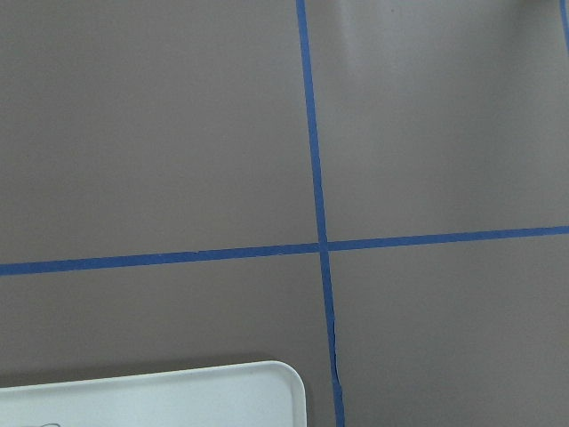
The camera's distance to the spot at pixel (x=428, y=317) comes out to 46.1 cm.
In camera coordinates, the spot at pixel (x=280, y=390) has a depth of 40.7 cm.
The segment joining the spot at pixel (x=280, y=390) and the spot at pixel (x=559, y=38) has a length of 59.5 cm.
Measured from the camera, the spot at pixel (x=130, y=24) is 42.3 cm away.
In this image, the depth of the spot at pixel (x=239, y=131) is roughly 43.6 cm.
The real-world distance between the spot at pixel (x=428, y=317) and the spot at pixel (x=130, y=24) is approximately 44.5 cm.
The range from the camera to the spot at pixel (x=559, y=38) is 57.3 cm.
